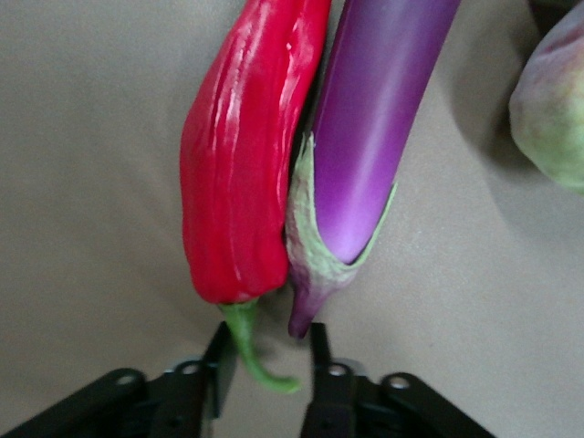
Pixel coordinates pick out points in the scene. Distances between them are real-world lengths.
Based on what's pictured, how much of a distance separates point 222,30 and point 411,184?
0.10 m

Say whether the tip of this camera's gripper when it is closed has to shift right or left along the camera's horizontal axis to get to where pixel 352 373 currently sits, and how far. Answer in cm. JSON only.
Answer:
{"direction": "right", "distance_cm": 2.9}

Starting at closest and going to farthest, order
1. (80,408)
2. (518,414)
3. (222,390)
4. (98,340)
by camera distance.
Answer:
(80,408)
(222,390)
(98,340)
(518,414)

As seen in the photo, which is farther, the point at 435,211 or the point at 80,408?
the point at 435,211

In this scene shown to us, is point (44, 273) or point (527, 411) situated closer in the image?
point (44, 273)

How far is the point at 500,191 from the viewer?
6.32 inches

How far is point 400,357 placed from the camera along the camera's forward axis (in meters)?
0.17

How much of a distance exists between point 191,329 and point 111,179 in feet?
0.24

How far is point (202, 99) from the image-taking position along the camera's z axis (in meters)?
0.11

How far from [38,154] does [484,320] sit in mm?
212

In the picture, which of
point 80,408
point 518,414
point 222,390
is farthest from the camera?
point 518,414

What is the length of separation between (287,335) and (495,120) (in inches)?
5.28

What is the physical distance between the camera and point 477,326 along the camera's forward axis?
172mm

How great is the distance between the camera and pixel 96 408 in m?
0.10

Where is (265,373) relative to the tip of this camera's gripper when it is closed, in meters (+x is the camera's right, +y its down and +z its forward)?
(-0.002, 0.002, -0.015)

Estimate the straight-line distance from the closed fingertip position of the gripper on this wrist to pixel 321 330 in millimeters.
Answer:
30

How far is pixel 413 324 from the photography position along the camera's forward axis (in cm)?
16.9

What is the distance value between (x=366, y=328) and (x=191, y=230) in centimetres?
9.6

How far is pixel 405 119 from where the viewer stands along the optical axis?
0.403ft

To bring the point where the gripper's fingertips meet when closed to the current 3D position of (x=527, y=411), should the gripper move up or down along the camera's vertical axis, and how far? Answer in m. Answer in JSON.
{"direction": "down", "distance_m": 0.036}

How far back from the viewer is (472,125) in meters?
0.15

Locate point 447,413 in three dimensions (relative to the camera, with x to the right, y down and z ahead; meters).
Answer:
(0.041, 0.052, 0.095)

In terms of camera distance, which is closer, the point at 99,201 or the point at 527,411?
the point at 99,201

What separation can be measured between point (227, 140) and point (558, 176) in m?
0.12

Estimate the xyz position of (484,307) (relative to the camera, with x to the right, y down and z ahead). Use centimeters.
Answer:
(9.2, 4.1, 17.0)

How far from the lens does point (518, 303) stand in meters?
0.17

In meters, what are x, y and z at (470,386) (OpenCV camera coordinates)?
(0.089, 0.083, 0.178)
